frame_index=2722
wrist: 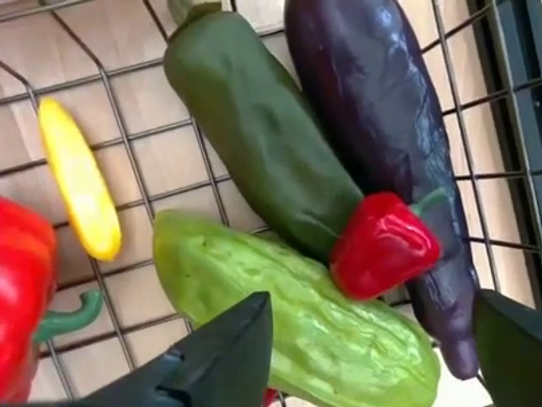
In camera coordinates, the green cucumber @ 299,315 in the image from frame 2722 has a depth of 5.8 in.
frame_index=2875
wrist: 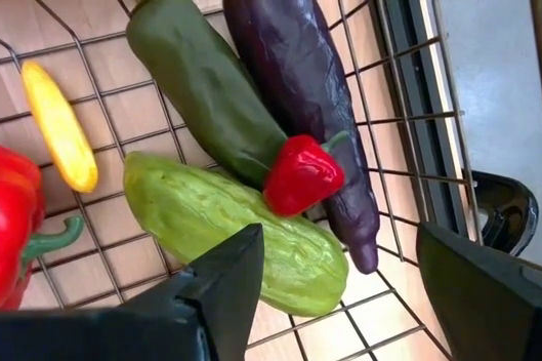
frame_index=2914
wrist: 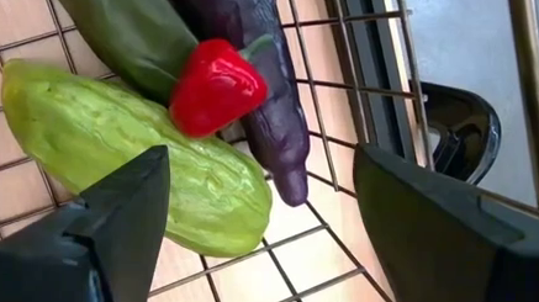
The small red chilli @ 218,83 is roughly 1.4 in across.
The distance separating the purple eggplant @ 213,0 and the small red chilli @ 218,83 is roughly 1.4 in.
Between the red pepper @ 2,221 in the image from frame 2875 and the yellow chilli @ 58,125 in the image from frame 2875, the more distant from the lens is the yellow chilli.
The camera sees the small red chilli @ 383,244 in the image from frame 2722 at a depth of 5.5 in.
